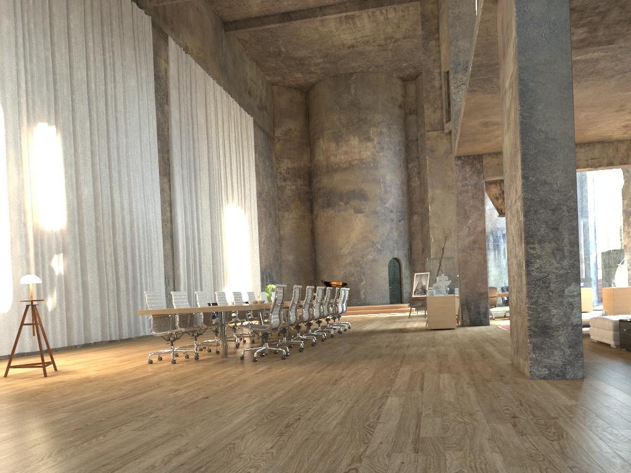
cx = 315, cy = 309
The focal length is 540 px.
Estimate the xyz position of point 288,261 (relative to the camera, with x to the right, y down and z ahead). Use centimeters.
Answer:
(-139, -244, 2740)

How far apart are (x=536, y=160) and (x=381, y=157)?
22385 millimetres

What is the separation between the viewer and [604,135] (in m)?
11.1

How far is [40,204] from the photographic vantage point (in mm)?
10252

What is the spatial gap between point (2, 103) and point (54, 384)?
619cm

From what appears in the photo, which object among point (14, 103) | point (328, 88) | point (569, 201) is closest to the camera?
point (569, 201)

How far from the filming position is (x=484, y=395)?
164 inches

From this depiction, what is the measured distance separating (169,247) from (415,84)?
17711mm

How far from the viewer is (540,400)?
12.7 ft

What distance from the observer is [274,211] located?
26.5 metres

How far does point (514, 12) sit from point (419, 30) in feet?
64.7

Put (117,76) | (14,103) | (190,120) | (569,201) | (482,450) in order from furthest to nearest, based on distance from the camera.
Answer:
(190,120) → (117,76) → (14,103) → (569,201) → (482,450)

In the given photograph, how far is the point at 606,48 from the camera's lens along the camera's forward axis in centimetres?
700

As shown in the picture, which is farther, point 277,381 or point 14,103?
point 14,103

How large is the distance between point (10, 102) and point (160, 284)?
6.02 m

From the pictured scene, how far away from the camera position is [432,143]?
19079 millimetres

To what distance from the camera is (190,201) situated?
1686 cm

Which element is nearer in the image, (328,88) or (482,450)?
(482,450)

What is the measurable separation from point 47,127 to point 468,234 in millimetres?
9021

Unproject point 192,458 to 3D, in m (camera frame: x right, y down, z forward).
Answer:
(-0.64, 0.78, 2.83)

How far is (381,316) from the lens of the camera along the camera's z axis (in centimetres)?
2011

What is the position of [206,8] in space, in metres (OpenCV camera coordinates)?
(-3.86, -10.64, 19.12)

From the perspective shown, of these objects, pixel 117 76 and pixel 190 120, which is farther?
pixel 190 120
